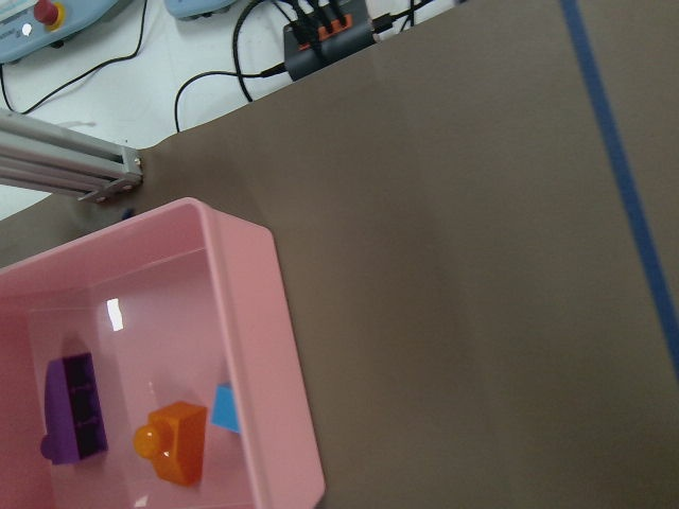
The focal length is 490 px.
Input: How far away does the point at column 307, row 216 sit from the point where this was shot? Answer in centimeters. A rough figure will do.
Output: Roughly 41cm.
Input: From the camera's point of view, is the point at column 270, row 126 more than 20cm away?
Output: yes
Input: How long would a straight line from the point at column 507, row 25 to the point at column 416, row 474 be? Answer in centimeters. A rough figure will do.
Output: Around 33cm, point to point.
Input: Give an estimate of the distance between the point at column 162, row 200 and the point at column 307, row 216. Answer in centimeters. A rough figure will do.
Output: My estimate is 15cm.
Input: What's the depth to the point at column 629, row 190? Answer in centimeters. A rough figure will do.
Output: Around 32cm.
